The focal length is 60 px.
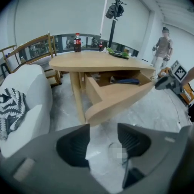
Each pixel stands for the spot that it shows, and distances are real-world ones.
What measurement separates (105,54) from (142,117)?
0.699 m

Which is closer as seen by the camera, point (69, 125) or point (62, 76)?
point (69, 125)

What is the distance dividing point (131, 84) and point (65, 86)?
79.3 cm

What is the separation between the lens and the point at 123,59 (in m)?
0.304

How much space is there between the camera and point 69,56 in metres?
0.234

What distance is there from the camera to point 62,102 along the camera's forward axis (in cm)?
56.4

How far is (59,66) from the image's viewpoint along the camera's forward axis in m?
0.139

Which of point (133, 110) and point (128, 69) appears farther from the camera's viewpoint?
point (133, 110)

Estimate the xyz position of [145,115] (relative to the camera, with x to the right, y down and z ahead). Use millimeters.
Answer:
(546, 222, 501)

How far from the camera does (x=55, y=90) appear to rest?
68.0 centimetres

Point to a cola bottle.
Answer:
(77, 41)

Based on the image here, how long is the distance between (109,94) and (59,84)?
825mm

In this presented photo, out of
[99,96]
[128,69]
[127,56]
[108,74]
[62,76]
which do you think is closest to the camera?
[99,96]

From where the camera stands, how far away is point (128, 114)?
1.674 ft

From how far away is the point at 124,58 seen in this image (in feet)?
1.084

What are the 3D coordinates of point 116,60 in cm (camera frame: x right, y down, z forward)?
(9.0, -17.1, 22.9)

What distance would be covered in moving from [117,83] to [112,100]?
0.188m

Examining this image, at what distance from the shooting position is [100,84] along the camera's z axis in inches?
10.11

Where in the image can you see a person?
(163,45)
